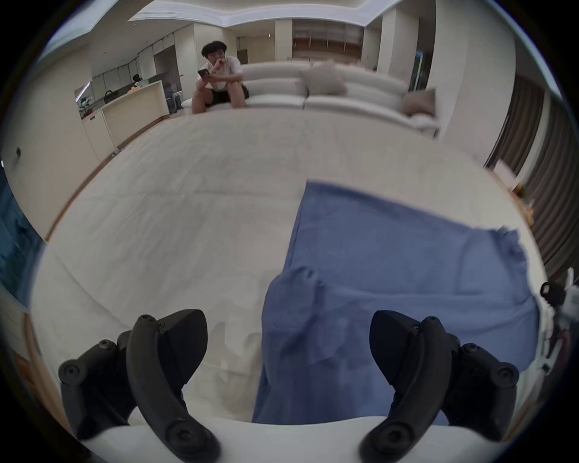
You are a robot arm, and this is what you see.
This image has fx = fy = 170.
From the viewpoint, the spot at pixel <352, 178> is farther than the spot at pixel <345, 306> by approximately 12 cm.
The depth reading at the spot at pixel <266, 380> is 11 cm.
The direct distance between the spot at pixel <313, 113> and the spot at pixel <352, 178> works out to 45 cm.
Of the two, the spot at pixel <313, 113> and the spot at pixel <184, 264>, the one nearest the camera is the spot at pixel <184, 264>.
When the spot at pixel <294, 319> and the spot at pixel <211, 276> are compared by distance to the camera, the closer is the spot at pixel <294, 319>.
